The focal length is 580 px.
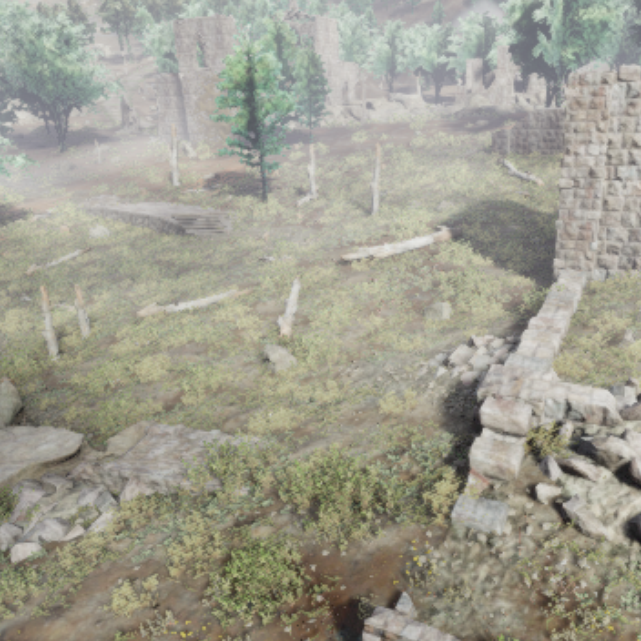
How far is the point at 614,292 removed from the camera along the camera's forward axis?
17.3 metres

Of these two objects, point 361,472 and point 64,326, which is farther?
point 64,326

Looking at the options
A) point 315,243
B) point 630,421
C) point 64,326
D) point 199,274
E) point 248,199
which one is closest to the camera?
point 630,421

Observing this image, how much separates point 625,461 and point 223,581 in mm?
6683

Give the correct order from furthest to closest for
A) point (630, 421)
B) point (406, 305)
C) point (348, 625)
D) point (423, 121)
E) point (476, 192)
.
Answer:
point (423, 121) → point (476, 192) → point (406, 305) → point (630, 421) → point (348, 625)

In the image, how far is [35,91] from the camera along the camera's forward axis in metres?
65.7

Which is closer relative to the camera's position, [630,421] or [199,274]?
[630,421]

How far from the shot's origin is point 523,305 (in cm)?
1717

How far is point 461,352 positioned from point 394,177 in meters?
27.1

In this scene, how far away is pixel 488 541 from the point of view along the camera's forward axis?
8.72m

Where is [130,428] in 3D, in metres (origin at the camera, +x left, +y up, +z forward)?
(4.47, -2.65, 14.78)

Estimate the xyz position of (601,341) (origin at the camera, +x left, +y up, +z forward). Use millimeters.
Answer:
(-7203, -525, 13983)

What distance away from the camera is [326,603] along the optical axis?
8359 millimetres

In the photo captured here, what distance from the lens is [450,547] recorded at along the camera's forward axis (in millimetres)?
8898

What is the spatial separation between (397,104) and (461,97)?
26.5 feet

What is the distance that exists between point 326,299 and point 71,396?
850 centimetres

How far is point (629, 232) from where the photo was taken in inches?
699

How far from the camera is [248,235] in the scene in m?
33.5

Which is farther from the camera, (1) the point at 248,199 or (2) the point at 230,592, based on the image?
(1) the point at 248,199

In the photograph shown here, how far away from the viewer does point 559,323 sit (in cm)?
1405

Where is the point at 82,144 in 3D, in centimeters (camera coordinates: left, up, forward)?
(2652, 1994, 7313)

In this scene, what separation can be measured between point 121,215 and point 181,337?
79.7 ft

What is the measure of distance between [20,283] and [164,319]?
1229cm
